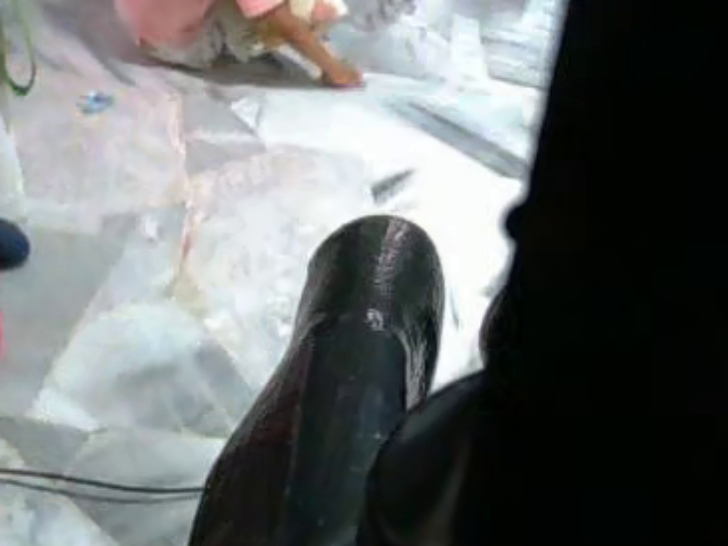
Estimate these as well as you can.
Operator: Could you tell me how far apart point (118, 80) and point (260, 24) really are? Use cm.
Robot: 26.1 cm
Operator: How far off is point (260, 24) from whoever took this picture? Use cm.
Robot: 140.8 cm
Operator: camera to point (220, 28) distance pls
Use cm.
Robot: 141.9 cm
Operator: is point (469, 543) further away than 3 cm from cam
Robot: yes
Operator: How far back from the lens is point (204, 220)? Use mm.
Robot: 1179 mm
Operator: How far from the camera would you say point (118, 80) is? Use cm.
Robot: 139.1 cm
